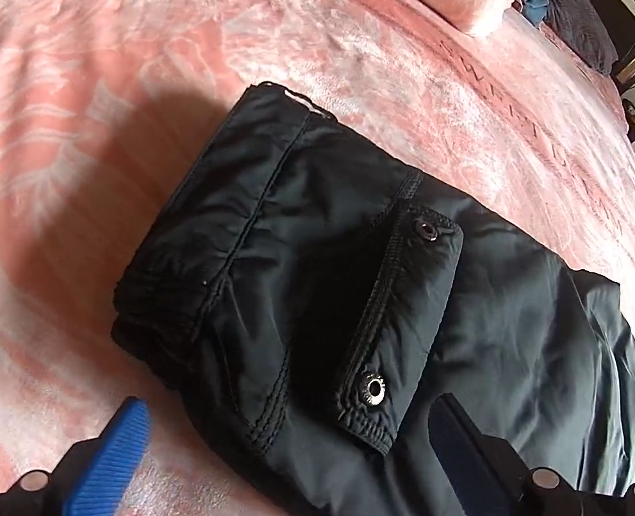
Query: Give me the range from the camera to the surface at column 136, row 483. (in inches) Tell me briefly.
Result: Around 4.9 inches.
Query: Locate the pink bed and estimate the distance from the camera (inches).
Result: column 1, row 143, 6.1 inches
